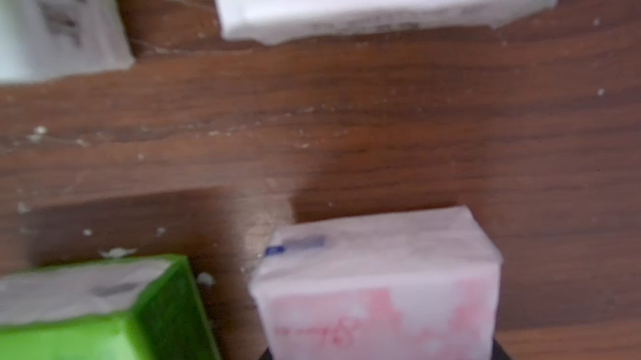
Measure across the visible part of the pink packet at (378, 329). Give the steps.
Real size ≈ 4.8 cm
Edges: (264, 329), (494, 329)
Apparent size = 494 − 264 = 230 px
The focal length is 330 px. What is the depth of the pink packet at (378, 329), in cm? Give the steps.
Distance from the camera = focal length × real size / apparent size = 330 × 4.8 / 230 = 6.9 cm
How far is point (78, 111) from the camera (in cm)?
7.7
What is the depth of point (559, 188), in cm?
8.6
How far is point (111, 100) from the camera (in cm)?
7.7
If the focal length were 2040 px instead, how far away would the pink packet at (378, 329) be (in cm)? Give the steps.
Distance from the camera = focal length × real size / apparent size = 2040 × 4.8 / 230 = 42.6 cm
